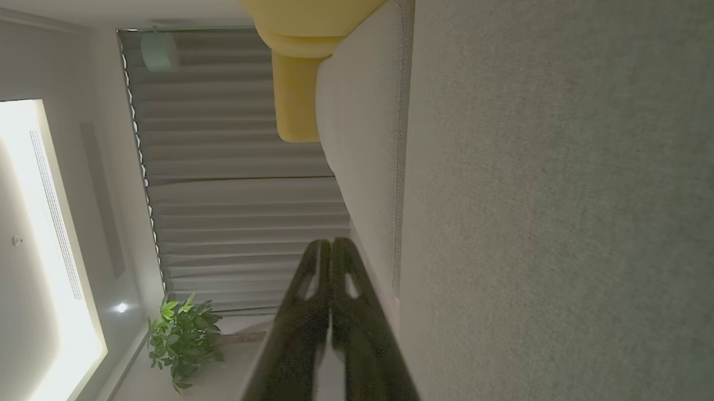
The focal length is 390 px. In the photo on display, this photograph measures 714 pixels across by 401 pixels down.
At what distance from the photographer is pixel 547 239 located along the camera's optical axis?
18.3 centimetres

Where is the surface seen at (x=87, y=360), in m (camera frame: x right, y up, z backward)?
(-2.318, -1.379, -3.038)

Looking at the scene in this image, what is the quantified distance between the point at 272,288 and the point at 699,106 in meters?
4.434

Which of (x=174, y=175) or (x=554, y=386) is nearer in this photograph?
(x=554, y=386)

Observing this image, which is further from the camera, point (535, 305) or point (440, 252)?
point (440, 252)

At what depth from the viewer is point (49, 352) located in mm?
2613

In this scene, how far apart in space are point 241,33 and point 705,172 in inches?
155.04

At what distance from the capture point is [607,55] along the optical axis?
149mm

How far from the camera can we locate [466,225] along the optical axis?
25.8 centimetres

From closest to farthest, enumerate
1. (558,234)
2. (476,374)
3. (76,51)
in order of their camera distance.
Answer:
(558,234) < (476,374) < (76,51)

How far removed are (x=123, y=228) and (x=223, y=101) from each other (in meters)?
1.698

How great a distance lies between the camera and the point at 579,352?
16.5 centimetres

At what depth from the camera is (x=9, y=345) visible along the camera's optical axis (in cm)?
225.4

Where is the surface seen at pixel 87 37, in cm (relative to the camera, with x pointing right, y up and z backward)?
(-244.1, 149.3, -333.8)

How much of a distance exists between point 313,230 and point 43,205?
2.397 metres

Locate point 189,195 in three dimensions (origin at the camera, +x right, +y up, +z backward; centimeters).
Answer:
(-173.8, 5.5, -387.7)

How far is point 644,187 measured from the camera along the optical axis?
13.7 centimetres

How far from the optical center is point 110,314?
3.492 meters

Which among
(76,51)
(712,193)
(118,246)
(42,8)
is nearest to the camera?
(712,193)

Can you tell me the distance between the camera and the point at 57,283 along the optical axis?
274.8 cm

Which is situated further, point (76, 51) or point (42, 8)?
point (76, 51)

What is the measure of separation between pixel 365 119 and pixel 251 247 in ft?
11.891

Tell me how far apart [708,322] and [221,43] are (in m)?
3.987
